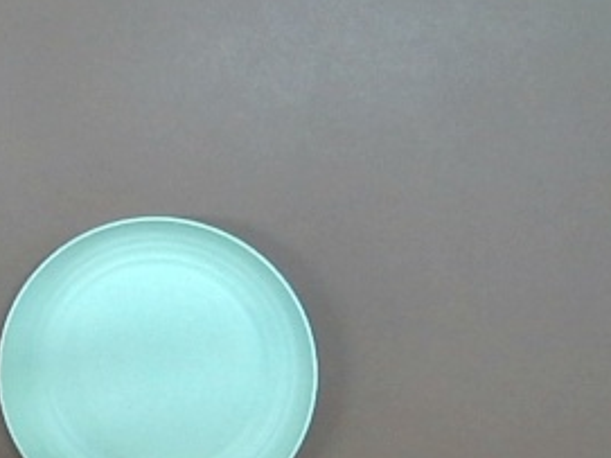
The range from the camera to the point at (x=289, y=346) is 24 inches.
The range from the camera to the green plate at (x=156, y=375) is 24 inches.
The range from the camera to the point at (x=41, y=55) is 24 inches.
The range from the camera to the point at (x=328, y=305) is 25 inches.
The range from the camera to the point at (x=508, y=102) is 25 inches.
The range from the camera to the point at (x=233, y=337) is 24 inches.
